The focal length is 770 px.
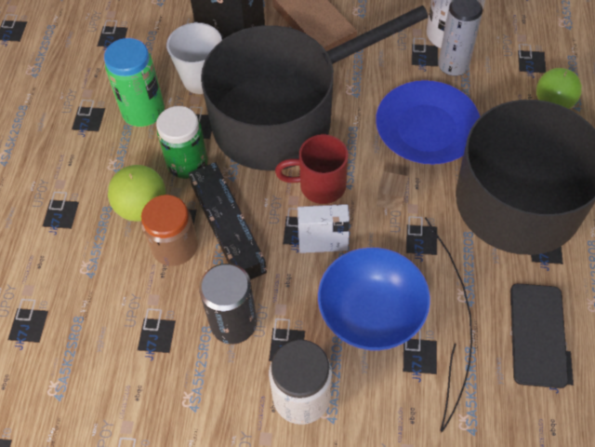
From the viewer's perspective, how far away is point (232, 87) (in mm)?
1292

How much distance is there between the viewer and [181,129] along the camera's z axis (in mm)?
1123

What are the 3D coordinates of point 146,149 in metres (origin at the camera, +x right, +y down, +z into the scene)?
(-0.241, -0.118, 1.239)

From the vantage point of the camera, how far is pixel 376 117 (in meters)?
1.234

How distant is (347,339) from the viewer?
1.038 metres

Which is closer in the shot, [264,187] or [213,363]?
[213,363]

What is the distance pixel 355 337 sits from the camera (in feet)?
3.463

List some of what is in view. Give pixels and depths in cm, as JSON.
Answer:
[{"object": "pot", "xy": [277, 88], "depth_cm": 129.1}, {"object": "mug", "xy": [321, 160], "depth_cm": 119.9}, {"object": "cup", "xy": [191, 49], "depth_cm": 129.2}, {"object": "box", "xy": [227, 220], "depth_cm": 112.2}]

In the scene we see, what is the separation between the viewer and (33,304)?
1106mm

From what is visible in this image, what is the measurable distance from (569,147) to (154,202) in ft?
2.039

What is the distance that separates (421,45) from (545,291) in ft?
1.625

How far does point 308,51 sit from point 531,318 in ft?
1.744

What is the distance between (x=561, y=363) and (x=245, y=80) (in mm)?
671

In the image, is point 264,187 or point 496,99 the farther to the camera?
point 496,99

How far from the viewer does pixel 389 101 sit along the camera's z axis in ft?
4.117

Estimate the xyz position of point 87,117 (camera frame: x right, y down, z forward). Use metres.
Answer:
(-0.344, -0.173, 1.275)

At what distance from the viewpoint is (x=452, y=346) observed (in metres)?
1.058
